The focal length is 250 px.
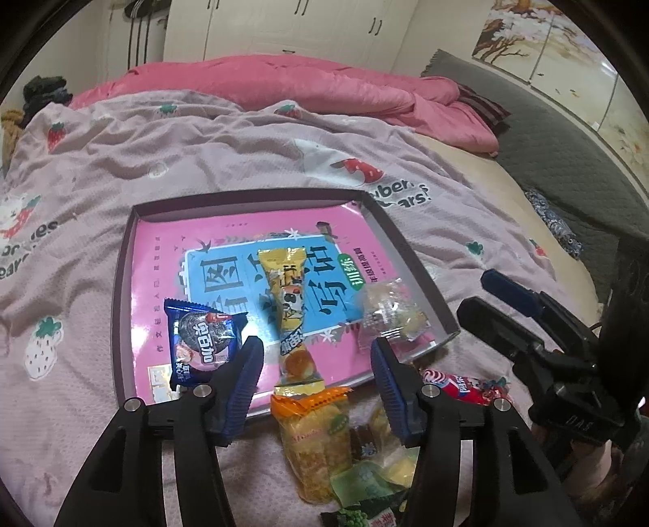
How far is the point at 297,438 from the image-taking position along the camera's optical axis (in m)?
0.119

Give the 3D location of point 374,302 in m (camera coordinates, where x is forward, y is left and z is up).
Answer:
(0.195, -0.043, -0.019)

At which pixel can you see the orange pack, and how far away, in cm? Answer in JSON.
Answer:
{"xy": [314, 434], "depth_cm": 12.4}

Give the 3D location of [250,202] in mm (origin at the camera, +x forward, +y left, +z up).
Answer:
(282, 82, 89)

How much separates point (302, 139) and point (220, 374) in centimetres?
42.5

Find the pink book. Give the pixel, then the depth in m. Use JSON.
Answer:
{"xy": [158, 259], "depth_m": 0.214}

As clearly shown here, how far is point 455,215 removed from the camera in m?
0.372

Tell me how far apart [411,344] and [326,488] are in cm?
14.6

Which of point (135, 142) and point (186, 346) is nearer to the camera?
point (186, 346)

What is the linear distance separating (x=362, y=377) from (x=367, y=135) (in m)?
0.520

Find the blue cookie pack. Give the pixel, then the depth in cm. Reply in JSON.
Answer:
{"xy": [202, 340], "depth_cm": 16.2}

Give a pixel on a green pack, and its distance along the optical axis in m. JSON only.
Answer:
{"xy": [365, 487], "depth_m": 0.137}

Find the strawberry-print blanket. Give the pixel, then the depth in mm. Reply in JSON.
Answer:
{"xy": [202, 154], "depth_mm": 313}

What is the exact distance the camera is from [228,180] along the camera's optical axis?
1.016 feet

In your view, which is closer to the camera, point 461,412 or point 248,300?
point 461,412

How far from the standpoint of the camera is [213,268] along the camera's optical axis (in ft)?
0.753

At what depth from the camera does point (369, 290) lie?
205 millimetres

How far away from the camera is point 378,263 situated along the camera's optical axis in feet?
0.952

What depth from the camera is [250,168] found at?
1.108 ft

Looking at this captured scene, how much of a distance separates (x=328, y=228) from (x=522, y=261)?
1.349 ft

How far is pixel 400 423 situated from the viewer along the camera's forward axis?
0.070 metres

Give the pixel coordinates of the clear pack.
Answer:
[391, 314]

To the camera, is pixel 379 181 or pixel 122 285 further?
pixel 379 181
